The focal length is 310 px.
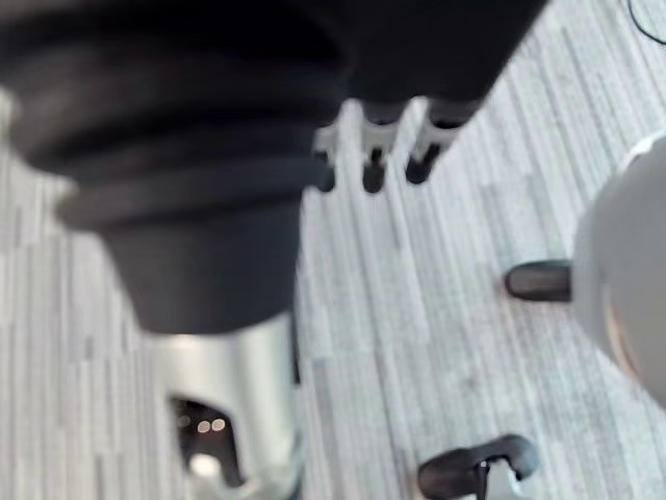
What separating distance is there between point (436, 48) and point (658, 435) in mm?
642

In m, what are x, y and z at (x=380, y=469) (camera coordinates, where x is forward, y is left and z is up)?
(0.536, -0.095, -0.353)

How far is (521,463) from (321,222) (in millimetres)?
523

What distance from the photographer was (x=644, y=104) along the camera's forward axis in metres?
0.50

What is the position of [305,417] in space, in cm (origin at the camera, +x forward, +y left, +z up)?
(59.3, 3.6, -29.3)

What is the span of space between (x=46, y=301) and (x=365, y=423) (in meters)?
0.92

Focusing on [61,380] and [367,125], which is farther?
[61,380]

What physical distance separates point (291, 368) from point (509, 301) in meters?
0.56

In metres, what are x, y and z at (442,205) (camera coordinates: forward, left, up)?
(0.580, -0.218, 0.104)

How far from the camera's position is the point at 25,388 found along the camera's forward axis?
842mm

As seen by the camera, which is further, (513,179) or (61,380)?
(61,380)

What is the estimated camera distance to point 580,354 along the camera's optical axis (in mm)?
479

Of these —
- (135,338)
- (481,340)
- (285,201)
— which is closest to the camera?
(285,201)

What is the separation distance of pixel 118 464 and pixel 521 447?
0.84 m

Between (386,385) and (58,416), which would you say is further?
(58,416)

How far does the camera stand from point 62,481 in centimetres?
77.5

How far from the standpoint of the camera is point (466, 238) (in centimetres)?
55.8

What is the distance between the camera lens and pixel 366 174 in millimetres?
172

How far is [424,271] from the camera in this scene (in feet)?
1.87

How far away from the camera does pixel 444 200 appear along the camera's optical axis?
58.1 cm

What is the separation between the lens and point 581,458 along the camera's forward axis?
0.46m

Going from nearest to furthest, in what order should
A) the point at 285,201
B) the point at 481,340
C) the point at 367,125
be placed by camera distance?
1. the point at 285,201
2. the point at 367,125
3. the point at 481,340

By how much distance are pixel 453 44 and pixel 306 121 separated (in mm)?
54
